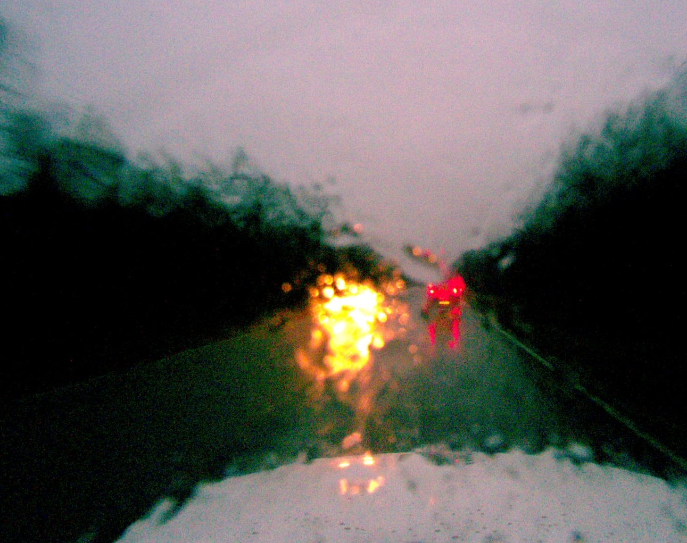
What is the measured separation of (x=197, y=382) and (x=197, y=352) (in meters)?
3.93

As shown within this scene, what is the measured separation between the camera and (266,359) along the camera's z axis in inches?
385

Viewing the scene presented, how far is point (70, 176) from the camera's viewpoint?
15.1 metres

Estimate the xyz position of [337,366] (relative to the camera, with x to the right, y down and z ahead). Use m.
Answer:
(-0.05, 1.69, 8.34)

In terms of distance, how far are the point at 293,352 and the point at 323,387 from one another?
3416mm

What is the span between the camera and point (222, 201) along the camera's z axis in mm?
24044

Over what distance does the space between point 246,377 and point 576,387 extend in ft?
16.8

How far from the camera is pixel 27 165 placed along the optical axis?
1659 centimetres

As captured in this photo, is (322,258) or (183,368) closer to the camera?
(183,368)

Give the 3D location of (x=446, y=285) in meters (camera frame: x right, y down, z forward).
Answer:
(5.09, 0.69, 21.84)

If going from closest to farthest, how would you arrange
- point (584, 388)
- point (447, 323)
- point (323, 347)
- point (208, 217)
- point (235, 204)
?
point (584, 388) < point (323, 347) < point (447, 323) < point (208, 217) < point (235, 204)

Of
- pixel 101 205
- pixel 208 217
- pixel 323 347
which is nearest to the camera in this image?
pixel 323 347

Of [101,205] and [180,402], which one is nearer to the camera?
[180,402]

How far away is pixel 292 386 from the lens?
714 cm

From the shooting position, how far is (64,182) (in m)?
14.7

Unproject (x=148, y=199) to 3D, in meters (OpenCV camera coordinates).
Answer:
(-7.34, -2.74, 19.64)

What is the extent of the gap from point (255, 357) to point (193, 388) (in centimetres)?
269

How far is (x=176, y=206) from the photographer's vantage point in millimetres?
19871

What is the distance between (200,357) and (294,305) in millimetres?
19380

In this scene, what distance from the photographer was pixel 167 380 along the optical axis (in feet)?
26.1

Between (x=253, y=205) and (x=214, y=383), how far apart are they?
92.0ft

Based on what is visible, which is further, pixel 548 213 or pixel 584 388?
pixel 548 213

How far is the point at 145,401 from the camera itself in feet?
21.5
